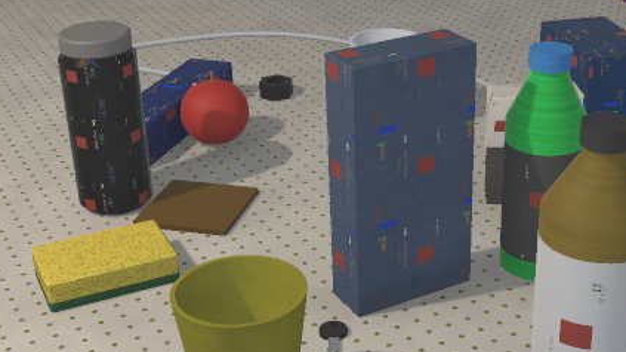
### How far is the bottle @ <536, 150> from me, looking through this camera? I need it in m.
0.717 metres.

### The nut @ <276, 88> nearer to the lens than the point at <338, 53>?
No.

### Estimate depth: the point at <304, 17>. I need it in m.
1.377 metres.

